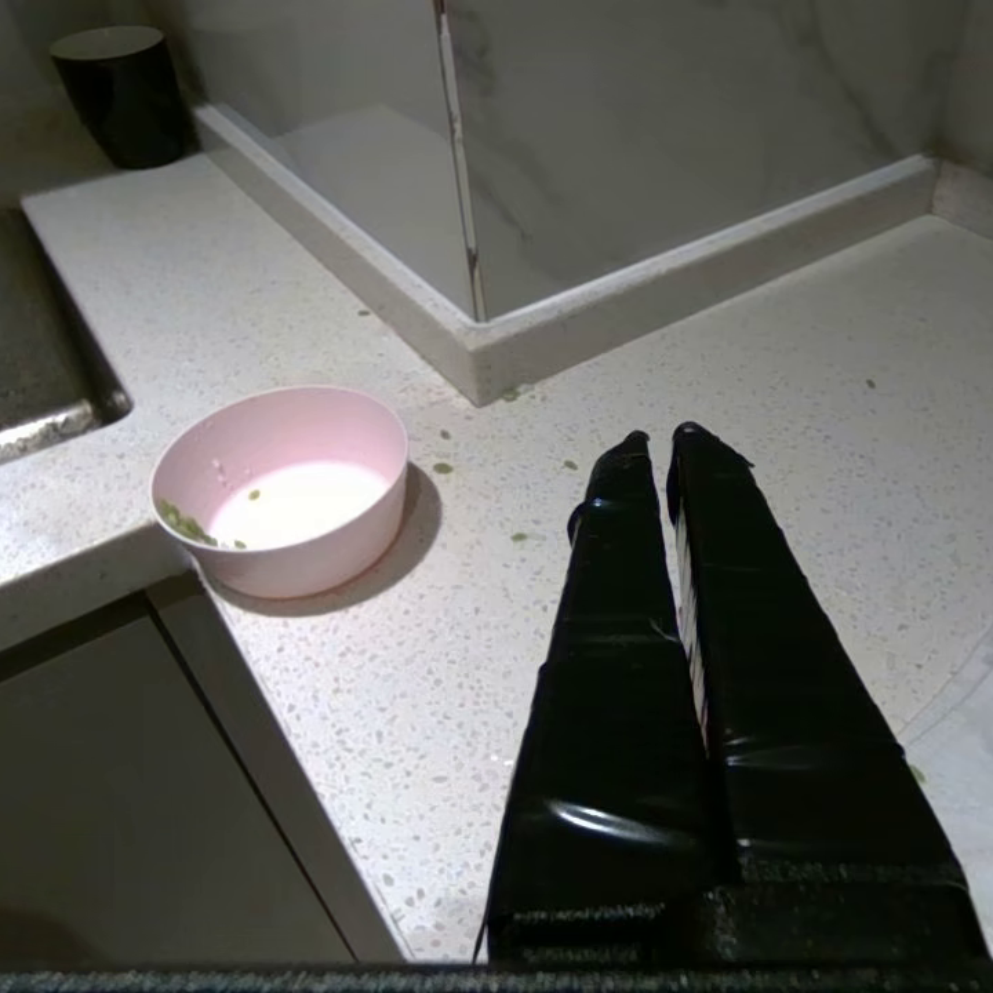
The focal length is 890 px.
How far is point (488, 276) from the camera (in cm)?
49.8
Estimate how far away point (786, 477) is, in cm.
47.3
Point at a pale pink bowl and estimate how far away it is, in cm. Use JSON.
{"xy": [279, 470], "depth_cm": 48.0}
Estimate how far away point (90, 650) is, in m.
0.496
